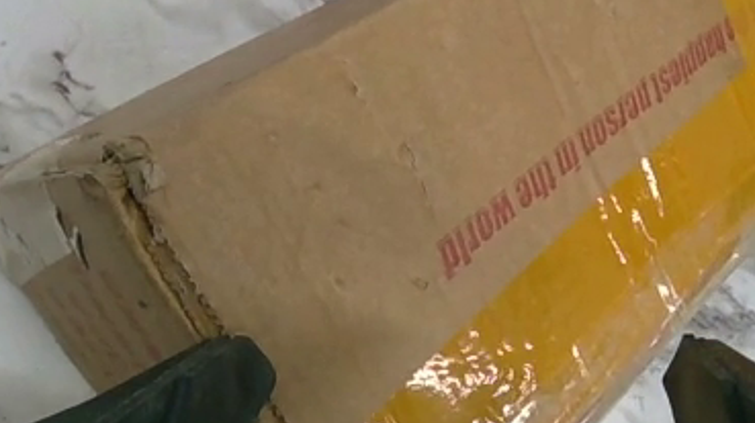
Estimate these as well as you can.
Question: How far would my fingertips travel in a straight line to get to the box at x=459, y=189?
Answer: 51 millimeters

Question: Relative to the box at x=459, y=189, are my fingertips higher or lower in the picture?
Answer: lower

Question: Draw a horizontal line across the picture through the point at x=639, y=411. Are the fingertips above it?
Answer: yes

